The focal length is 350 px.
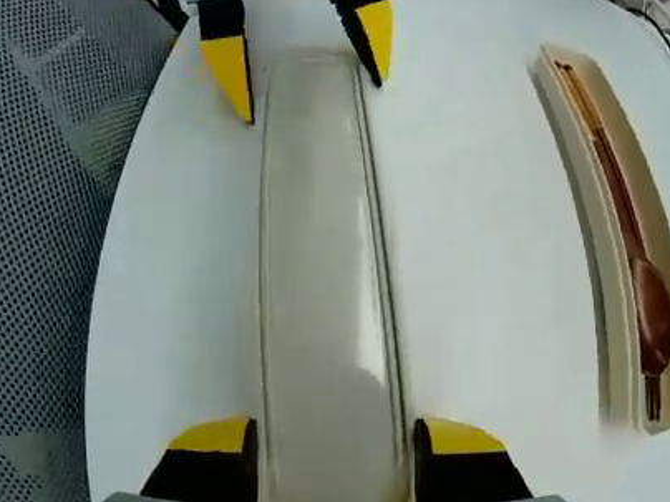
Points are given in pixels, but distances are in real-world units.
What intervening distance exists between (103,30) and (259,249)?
188 millimetres

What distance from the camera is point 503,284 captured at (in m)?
0.138

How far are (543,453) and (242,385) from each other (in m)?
0.128

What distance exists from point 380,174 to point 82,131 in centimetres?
17.1

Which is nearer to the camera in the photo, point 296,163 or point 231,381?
point 231,381

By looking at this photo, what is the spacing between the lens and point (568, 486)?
0.102 m

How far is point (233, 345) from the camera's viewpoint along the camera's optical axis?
0.427 feet

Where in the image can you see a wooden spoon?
[647, 313]

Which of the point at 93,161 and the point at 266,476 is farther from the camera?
the point at 93,161

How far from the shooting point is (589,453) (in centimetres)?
10.7

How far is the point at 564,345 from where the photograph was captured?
12.7cm

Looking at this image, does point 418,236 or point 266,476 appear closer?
point 266,476

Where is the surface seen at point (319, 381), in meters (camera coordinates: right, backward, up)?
(-0.006, -0.125, -0.049)

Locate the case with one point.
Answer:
[619,236]

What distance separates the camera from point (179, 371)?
4.94 inches

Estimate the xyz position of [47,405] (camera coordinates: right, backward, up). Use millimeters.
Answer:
(-143, -117, -75)

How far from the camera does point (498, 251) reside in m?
0.144

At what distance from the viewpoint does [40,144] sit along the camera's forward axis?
0.130 metres

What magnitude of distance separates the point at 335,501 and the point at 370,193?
128 mm
